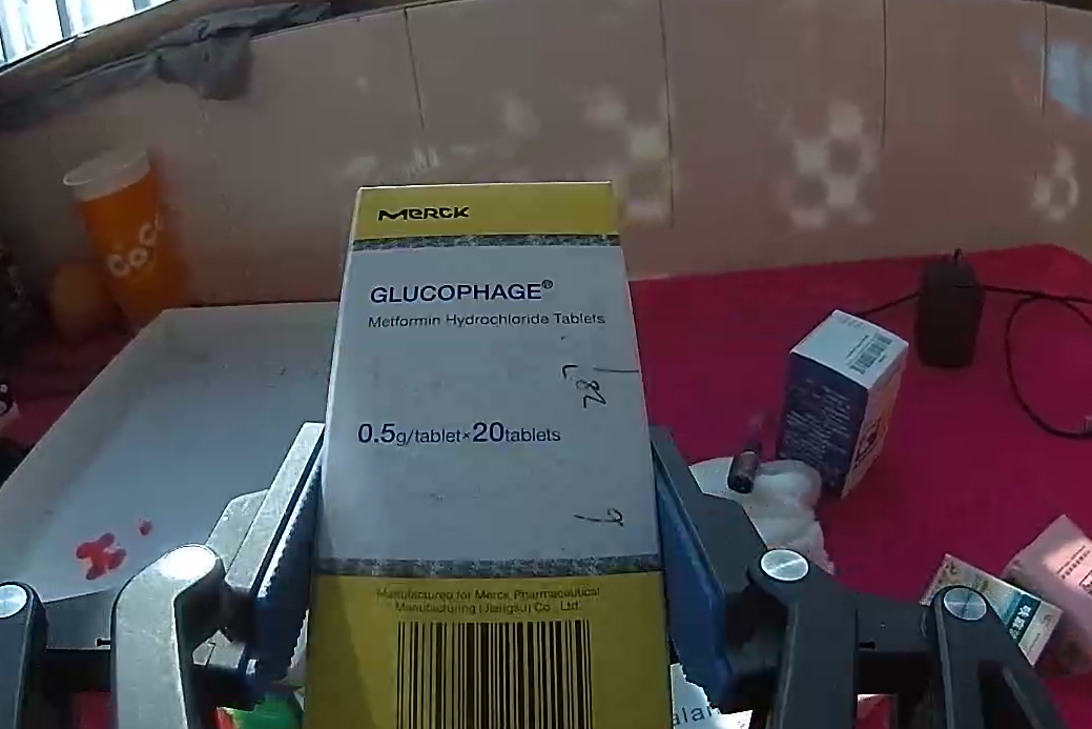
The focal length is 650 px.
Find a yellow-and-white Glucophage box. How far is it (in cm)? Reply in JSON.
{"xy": [487, 627], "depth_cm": 8.5}
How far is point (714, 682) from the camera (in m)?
0.066
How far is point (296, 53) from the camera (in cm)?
49.6
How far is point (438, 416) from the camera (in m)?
0.105
